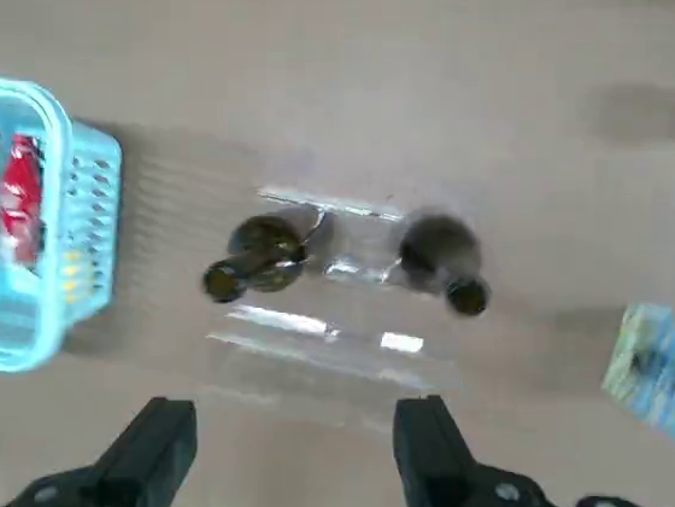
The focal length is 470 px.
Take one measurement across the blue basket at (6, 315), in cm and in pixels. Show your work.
Physical size ≈ 31.1 cm
Edges: (30, 83), (30, 368)
Apparent size = 368 - 83 = 285 px
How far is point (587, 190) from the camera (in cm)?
60.3
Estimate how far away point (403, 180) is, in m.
0.63
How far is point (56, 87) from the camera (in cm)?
66.0
